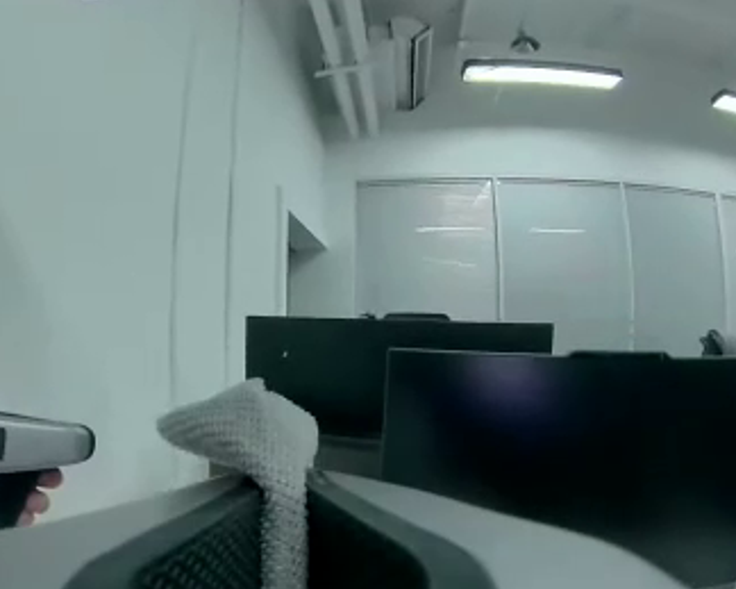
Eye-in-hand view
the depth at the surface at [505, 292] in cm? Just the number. 287.1
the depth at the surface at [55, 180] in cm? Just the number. 44.4
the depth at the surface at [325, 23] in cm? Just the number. 164.4
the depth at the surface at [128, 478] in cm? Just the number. 62.2
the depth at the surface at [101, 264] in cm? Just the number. 57.0
